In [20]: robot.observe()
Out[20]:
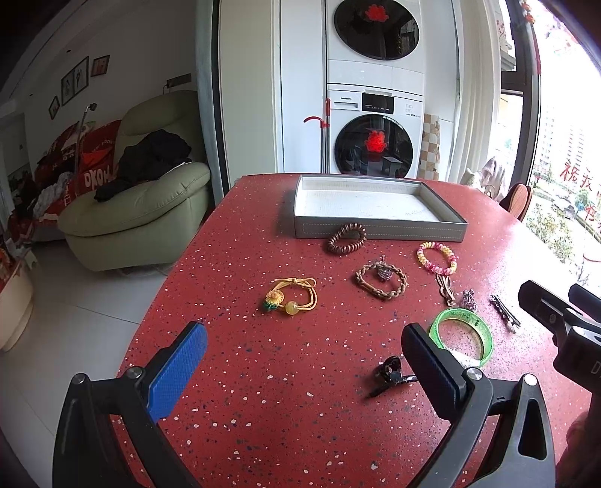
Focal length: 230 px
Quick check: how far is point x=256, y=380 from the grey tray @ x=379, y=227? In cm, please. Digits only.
26.2
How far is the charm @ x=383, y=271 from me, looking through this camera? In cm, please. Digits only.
26.9
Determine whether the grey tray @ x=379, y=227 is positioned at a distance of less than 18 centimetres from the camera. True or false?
False
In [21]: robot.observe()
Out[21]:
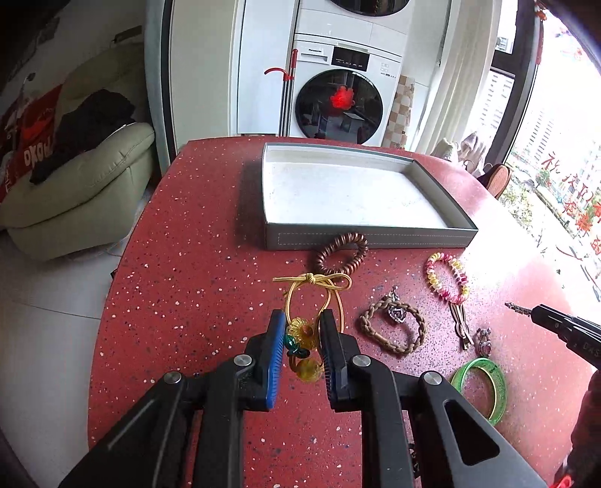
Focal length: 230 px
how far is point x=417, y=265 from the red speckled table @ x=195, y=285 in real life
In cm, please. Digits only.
24.0
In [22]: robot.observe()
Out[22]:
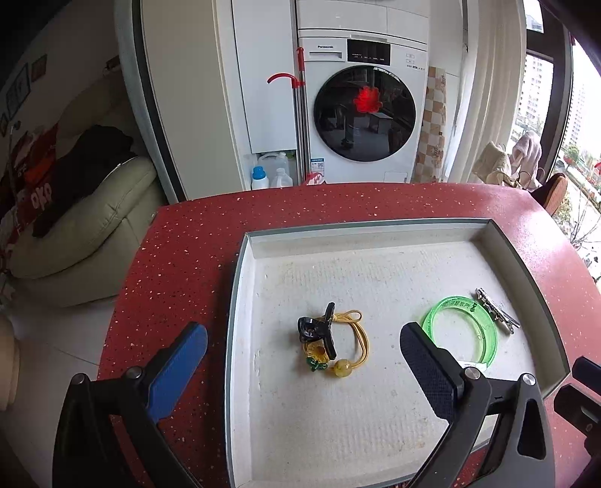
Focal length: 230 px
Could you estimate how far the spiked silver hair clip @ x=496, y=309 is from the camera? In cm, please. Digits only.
16.3
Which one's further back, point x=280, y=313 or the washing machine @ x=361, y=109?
washing machine @ x=361, y=109
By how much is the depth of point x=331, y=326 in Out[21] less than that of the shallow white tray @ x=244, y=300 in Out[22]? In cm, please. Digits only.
8.7
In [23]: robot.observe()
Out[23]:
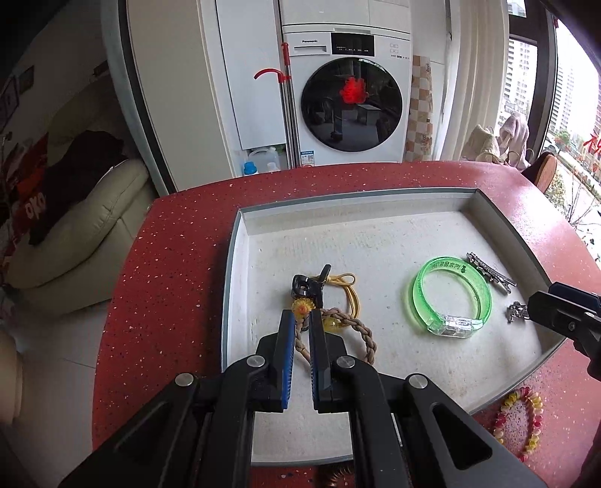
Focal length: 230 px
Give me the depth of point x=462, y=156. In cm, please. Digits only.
72.4
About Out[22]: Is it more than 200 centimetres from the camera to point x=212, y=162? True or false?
False
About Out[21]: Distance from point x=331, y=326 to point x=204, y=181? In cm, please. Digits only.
31.0
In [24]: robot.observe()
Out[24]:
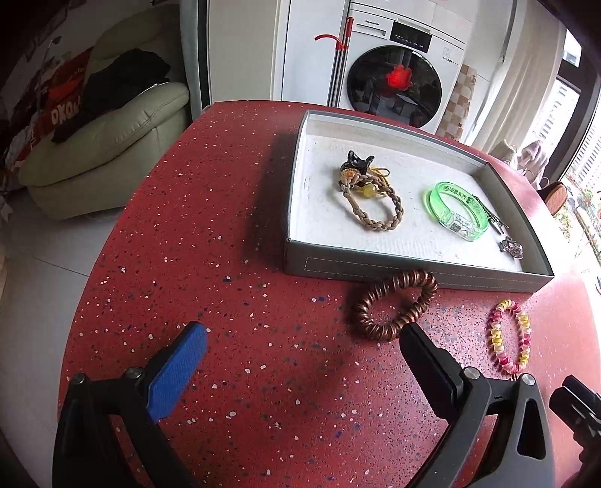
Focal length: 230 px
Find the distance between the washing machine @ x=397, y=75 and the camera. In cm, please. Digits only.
78.7
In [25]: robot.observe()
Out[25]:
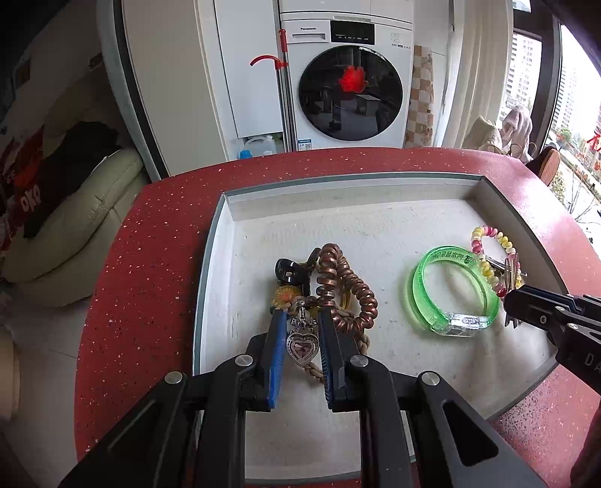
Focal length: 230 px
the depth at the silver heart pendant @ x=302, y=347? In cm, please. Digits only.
12.5
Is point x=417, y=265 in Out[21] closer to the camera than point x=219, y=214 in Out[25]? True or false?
False
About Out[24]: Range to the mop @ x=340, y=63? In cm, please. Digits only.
66.6
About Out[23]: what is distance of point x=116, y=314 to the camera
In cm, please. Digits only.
18.9
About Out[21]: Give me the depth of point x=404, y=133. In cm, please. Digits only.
124.0
